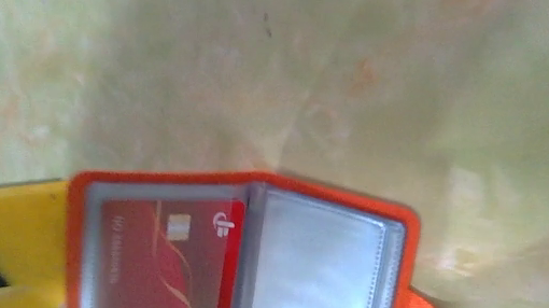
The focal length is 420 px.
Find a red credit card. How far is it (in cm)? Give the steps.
Position in the image: (169, 251)
Opposite edges: (96, 295), (230, 302)
Span in the image = √((230 − 96)² + (302 − 295)²) = 134 px
Physical span ≈ 5.7 cm
Distance = focal length × physical span / span in the image = 420 × 5.7 / 134 = 17.9 cm
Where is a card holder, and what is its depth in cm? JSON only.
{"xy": [324, 252], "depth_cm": 16.7}
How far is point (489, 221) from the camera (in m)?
0.143
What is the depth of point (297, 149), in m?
0.181
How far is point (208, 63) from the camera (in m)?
0.203
